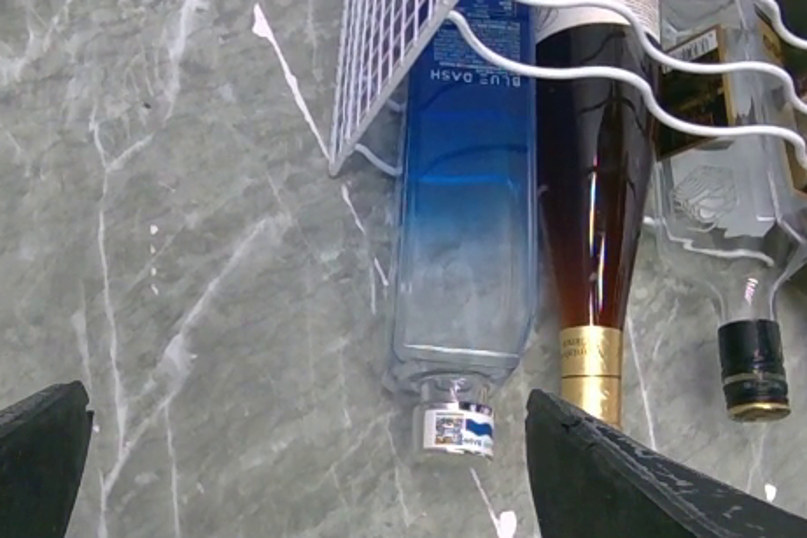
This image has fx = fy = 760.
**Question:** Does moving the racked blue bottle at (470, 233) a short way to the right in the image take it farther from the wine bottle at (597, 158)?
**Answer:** No.

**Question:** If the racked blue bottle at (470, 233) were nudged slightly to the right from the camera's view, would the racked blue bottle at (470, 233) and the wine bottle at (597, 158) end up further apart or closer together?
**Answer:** Closer together.

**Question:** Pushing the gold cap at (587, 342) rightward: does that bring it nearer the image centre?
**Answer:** No.

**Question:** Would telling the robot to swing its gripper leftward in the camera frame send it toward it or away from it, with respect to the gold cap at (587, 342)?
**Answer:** Away from it.

